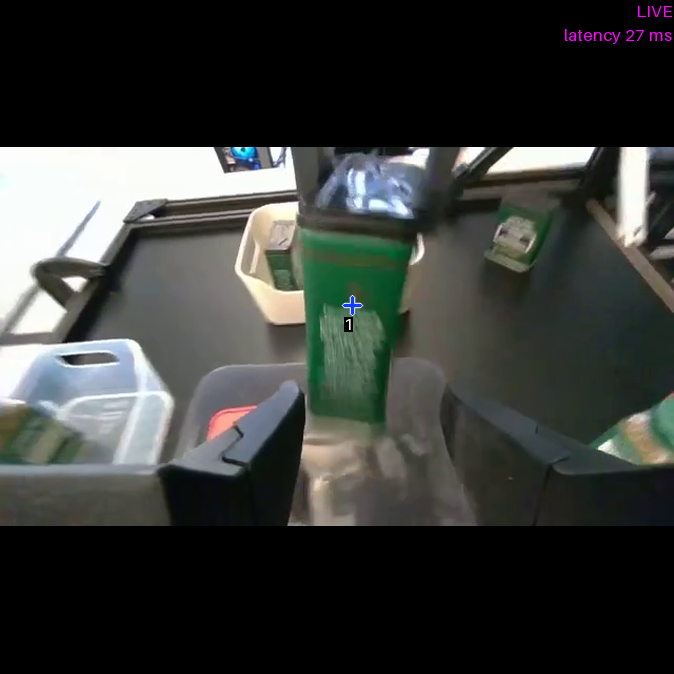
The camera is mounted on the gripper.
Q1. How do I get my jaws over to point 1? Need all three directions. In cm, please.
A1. 0.6 cm to the left, 3.2 cm up and 0.2 cm back from the fingertips.

